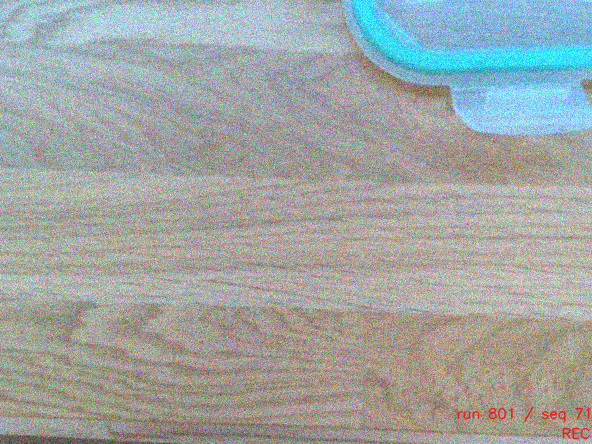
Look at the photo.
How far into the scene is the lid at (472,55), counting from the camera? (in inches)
8.2 inches
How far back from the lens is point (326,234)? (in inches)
8.4 inches
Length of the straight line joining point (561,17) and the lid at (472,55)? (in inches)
1.7 inches
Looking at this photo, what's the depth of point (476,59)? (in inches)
8.2 inches
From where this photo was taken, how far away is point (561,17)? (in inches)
8.5 inches
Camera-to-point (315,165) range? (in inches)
8.5 inches
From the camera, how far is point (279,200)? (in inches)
8.5 inches
